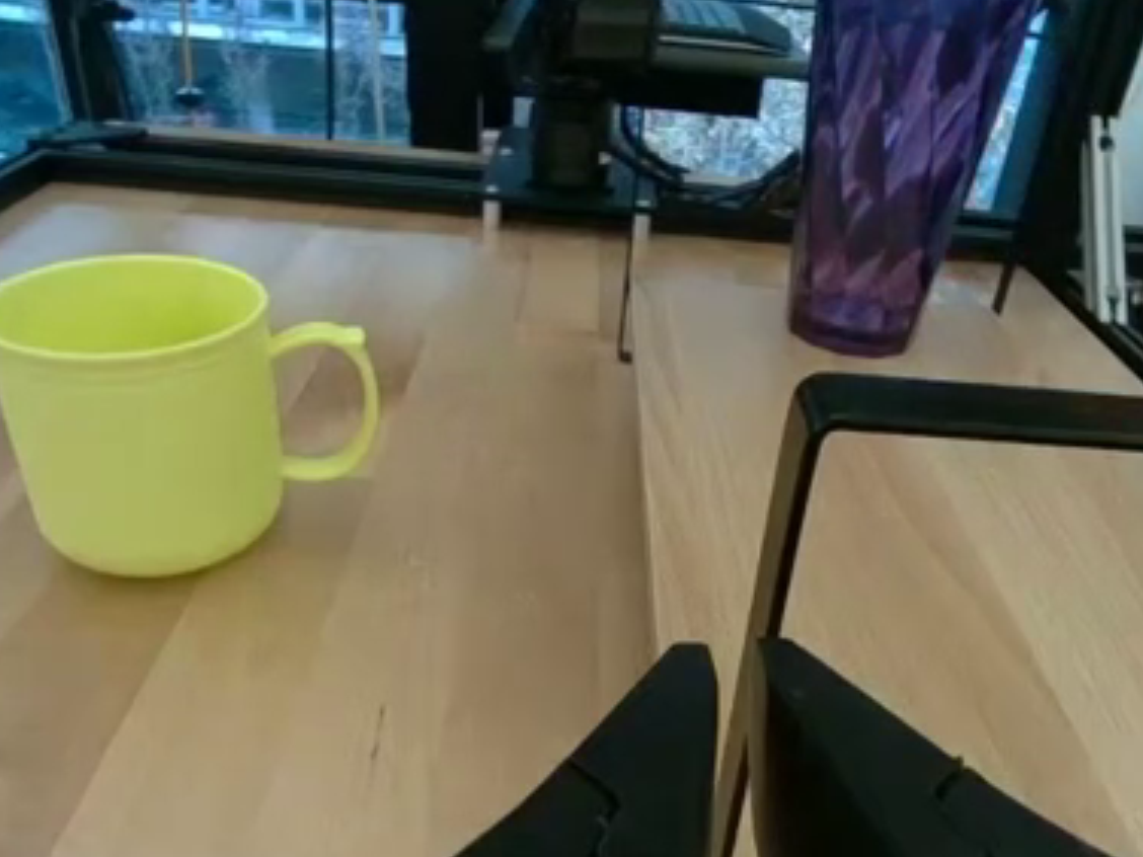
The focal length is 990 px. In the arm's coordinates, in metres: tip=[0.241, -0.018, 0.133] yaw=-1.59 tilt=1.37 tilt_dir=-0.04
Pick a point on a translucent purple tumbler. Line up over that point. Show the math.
Translucent purple tumbler: pixel (922, 22)
Going straight down, the gripper lands: below the picture
Gap right in the picture: about 0.096 m
Gap up in the picture: about 0.355 m
Picture right, in the arm's axes = (cos(yaw), sin(yaw)) = (cos(-1.59), sin(-1.59)) = (-0.019, -1.000)
Picture up, in the arm's axes = (-sin(yaw), cos(yaw)) = (1.000, -0.019)
Move = gap right * picture right + gap up * picture up = 0.096 * (-0.019, -1.000) + 0.355 * (1.000, -0.019) = (0.353, -0.103) m
Target = tip + move = (0.241, -0.018) + (0.353, -0.103) = (0.594, -0.121) m
Length of the move = sqrt(0.353^2 + (-0.103)^2) = 0.368 m
Lined up already (within 0.02 m)? 0.368 >= 0.02, so no
